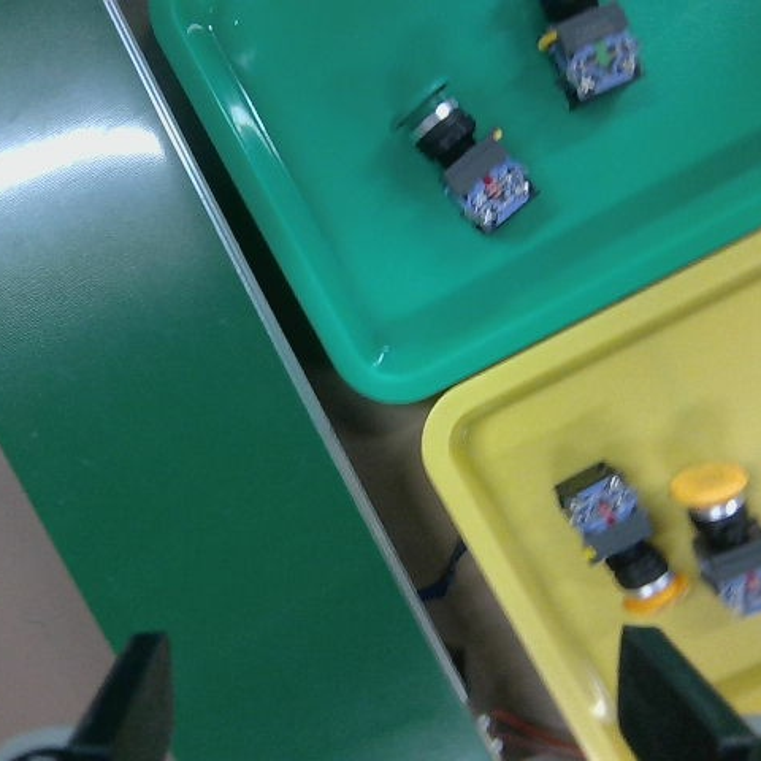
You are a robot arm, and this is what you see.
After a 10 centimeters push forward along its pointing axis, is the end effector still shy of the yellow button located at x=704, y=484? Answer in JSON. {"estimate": true}
